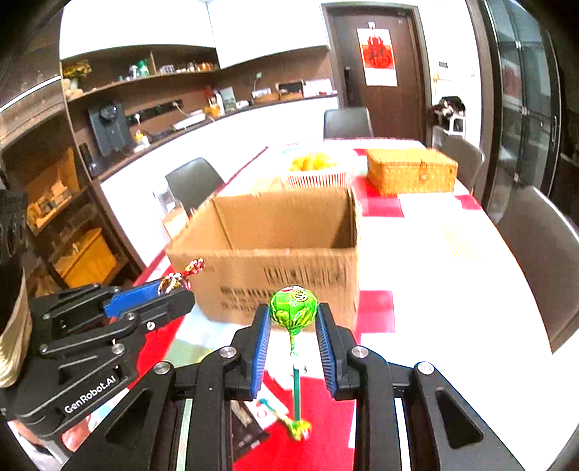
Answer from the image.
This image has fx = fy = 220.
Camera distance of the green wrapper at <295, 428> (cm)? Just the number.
18.7

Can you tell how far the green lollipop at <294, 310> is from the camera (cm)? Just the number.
11.2

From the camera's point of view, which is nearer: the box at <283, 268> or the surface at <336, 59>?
box at <283, 268>

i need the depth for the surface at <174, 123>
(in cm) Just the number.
151.4

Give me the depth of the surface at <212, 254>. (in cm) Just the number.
22.9

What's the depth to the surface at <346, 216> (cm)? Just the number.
33.0

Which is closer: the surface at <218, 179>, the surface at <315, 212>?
surface at <315, 212>

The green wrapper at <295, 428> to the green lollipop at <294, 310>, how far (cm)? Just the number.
18.0

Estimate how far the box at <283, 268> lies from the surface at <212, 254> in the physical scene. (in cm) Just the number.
7.8

